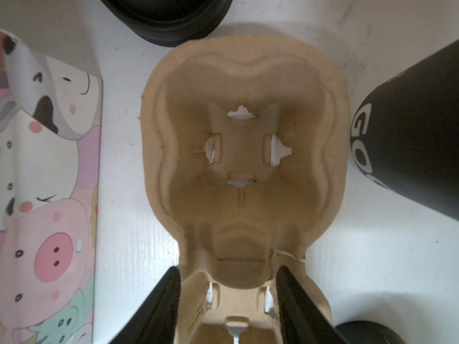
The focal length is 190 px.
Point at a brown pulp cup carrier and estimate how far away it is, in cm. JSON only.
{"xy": [245, 105], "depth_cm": 12.5}
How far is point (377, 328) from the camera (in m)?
0.14
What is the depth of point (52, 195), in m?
0.12
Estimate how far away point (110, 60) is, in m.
0.14
